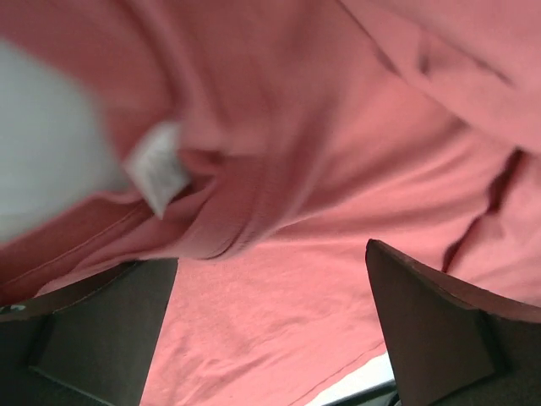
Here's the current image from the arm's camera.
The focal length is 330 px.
Out of the spot at column 424, row 221 and the spot at column 274, row 201, the one further from the camera is the spot at column 424, row 221.
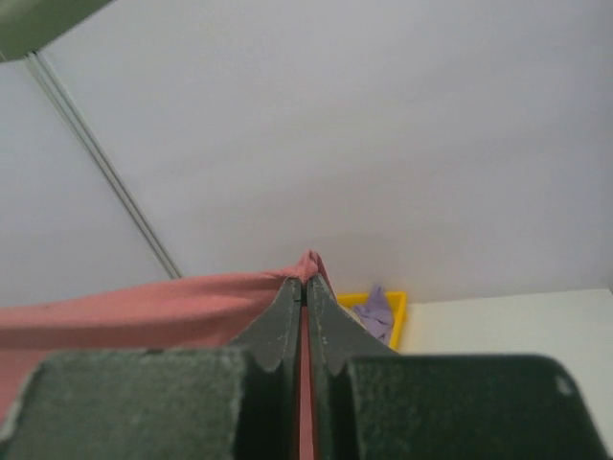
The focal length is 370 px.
Out of the spot at column 372, row 41 and the spot at column 308, row 164, the one further from the camera is the spot at column 308, row 164.
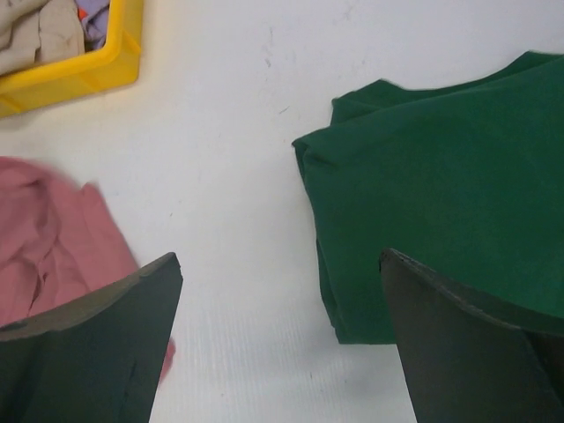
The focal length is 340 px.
Out of the spot at column 209, row 241 and the spot at column 26, row 398, the one further from the camera is the spot at column 209, row 241.
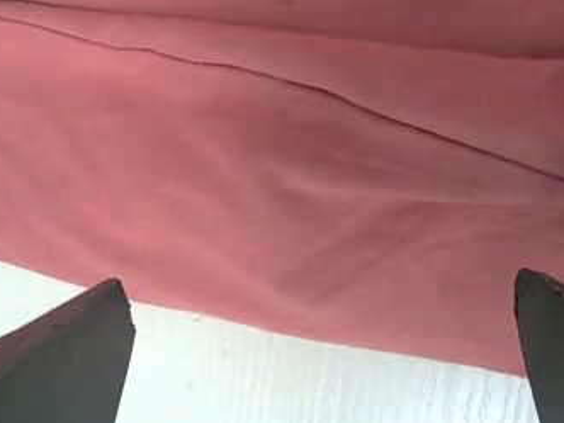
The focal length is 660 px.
Out of the spot at column 452, row 36 and the spot at column 485, row 367, the one further from the camera is the spot at column 485, row 367.
